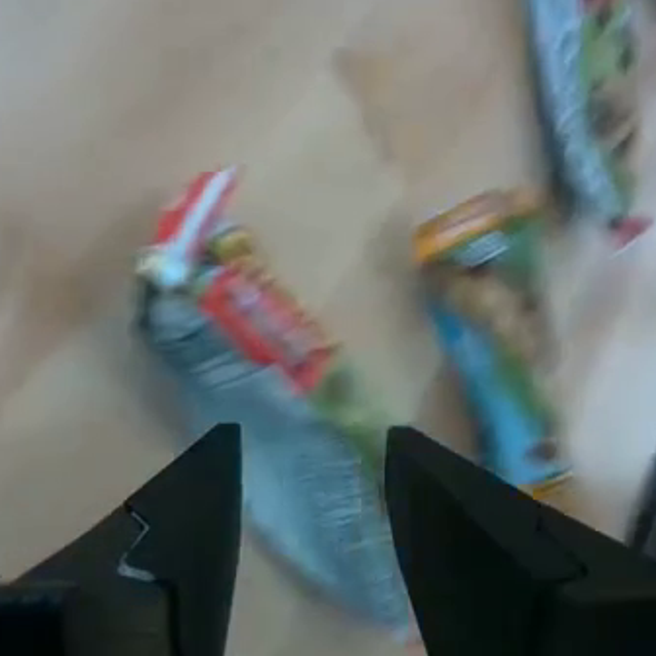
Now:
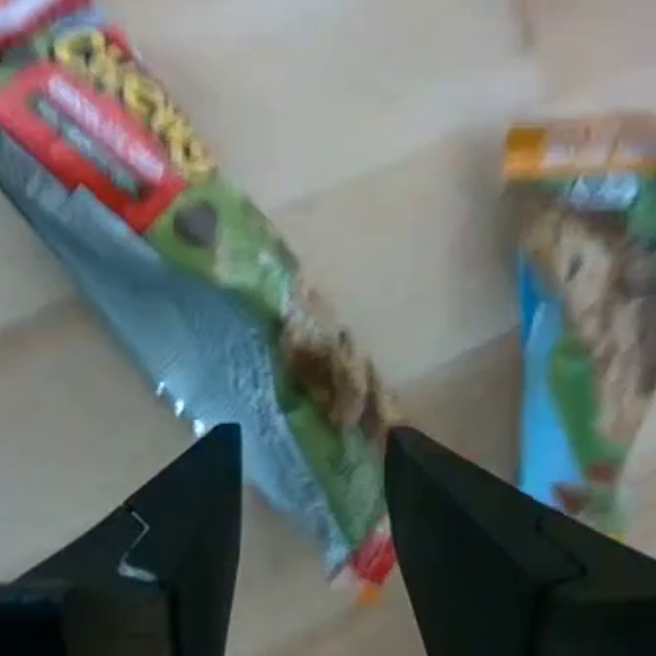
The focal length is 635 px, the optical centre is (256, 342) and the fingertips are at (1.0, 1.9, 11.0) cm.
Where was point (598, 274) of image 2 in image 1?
[504, 306]
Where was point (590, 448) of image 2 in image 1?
[541, 420]
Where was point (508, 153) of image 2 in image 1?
[418, 240]
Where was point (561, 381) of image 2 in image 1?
[513, 383]
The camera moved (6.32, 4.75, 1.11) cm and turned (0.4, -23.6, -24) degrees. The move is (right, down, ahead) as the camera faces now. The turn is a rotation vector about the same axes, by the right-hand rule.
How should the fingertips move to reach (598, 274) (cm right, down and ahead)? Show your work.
In image 1: (504, 306)
Lens distortion: small
Corrected for the turn = (504, 306) rotated by (-0.4, 23.6, 24) degrees = (869, 503)
Parallax in x = 869 - 598 = 271 px
Pixels from centre = 869 - 256 = 613 px
Depth = (focal length * move right - pixels from centre * move ahead) / parallax = (635 * 6.32 - 613 * 1.11) / 271 = (4013.2 - 680.43) / 271 = 3332.77 / 271 = 12.3 cm
Right of the camera = (x - centre x) * depth / focal length = (598 - 256) * 12.3 / 635 = 6.6 cm
Down from the camera = (y - centre y) * depth / focal length = (274 - 342) * 12.3 / 635 = -1.3 cm
Offset = (right, down, depth) - fingertips = (6.6, -1.3, 12.3) - (1.0, 1.9, 11.0) = (5.6, -3.2, 1.3) cm
Is that point where the fingertips would close? no
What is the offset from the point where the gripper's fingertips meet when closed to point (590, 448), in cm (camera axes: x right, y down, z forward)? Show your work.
In image 1: (541, 420)
Lens distortion: small
Corrected for the turn = (541, 420) rotated by (-0.4, 23.6, 24) degrees = (857, 662)
Parallax in x = 857 - 590 = 267 px
Pixels from centre = 857 - 256 = 601 px
Depth = (focal length * move right - pixels from centre * move ahead) / parallax = (635 * 6.32 - 601 * 1.11) / 267 = (4013.2 - 667.11) / 267 = 3346.09 / 267 = 12.5 cm
Right of the camera = (x - centre x) * depth / focal length = (590 - 256) * 12.5 / 635 = 6.6 cm
Down from the camera = (y - centre y) * depth / focal length = (448 - 342) * 12.5 / 635 = 2.1 cm
Offset = (right, down, depth) - fingertips = (6.6, 2.1, 12.5) - (1.0, 1.9, 11.0) = (5.6, 0.2, 1.5) cm
Is that point where the fingertips would close? no
